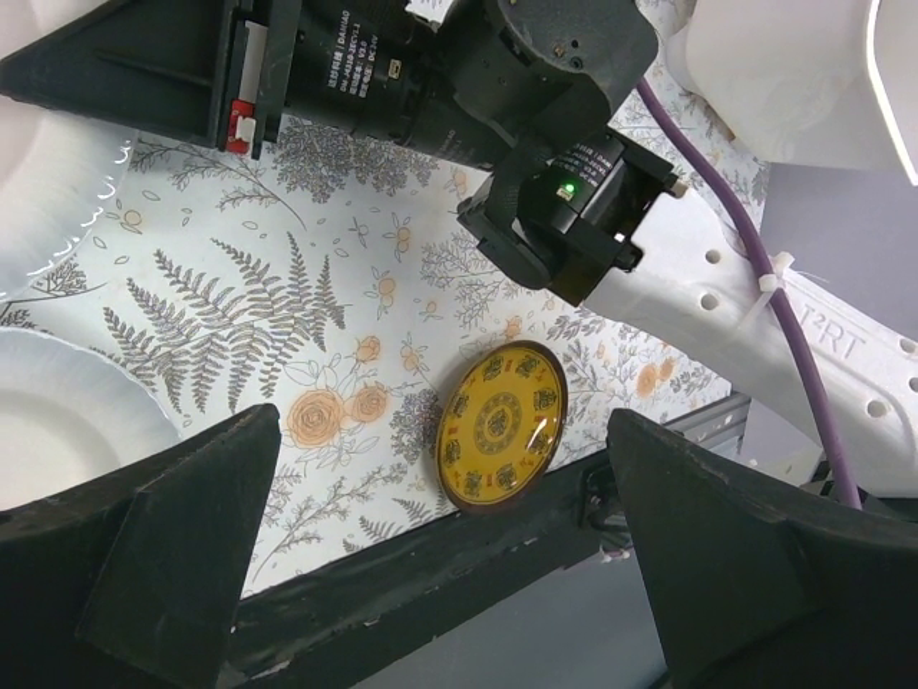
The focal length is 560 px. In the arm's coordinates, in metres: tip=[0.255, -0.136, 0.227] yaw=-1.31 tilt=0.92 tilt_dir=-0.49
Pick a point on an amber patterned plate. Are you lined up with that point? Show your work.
Amber patterned plate: pixel (502, 424)
Where the gripper would land if lowered straight down: (188, 308)
Error right in the picture ≈ 0.242 m
Error up in the picture ≈ -0.128 m
Picture right, in the arm's axes = (cos(yaw), sin(yaw)) = (cos(-1.31), sin(-1.31)) = (0.258, -0.966)
Picture up, in the arm's axes = (-sin(yaw), cos(yaw)) = (0.966, 0.258)
Move = error right · picture right + error up · picture up = 0.242 · (0.258, -0.966) + (-0.128) · (0.966, 0.258) = (-0.061, -0.267) m
New position = tip + move = (0.255, -0.136) + (-0.061, -0.267) = (0.194, -0.403) m
Distance to move = √((-0.061)² + (-0.267)²) = 0.274 m
Lined up (within 0.02 m)? 0.274 ≥ 0.02, so no
